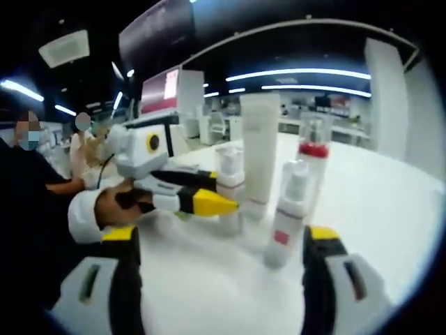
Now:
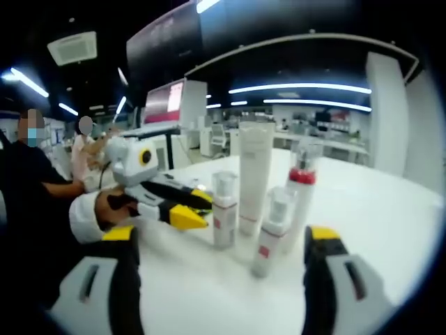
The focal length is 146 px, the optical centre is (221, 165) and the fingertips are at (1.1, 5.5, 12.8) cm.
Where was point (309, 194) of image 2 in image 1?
[322, 170]
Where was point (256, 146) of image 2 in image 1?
[261, 119]
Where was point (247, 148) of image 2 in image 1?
[251, 121]
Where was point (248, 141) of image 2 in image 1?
[252, 113]
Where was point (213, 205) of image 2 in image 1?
[218, 186]
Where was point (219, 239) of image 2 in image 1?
[227, 226]
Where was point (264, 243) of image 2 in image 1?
[280, 227]
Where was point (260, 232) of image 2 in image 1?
[276, 214]
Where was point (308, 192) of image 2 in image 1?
[321, 167]
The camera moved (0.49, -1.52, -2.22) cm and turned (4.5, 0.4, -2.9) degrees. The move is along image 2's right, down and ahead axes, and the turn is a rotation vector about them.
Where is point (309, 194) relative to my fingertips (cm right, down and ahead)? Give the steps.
In image 1: (322, 170)
Lens distortion: too large to triangulate
Estimated depth ≈ 15.6 cm
Right of the camera ≈ 10.8 cm
Down from the camera ≈ 3.5 cm
Offset = (right, down, depth) - fingertips = (10.8, 3.5, 15.6) - (1.1, 5.5, 12.8) = (9.7, -2.0, 2.8) cm
Between the fingers? no
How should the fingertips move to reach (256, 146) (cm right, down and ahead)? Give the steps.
In image 1: (261, 119)
Lens distortion: too large to triangulate
Estimated depth ≈ 19.9 cm
Right of the camera ≈ 4.9 cm
Down from the camera ≈ -2.7 cm
Offset = (right, down, depth) - fingertips = (4.9, -2.7, 19.9) - (1.1, 5.5, 12.8) = (3.8, -8.2, 7.1) cm
Between the fingers? no
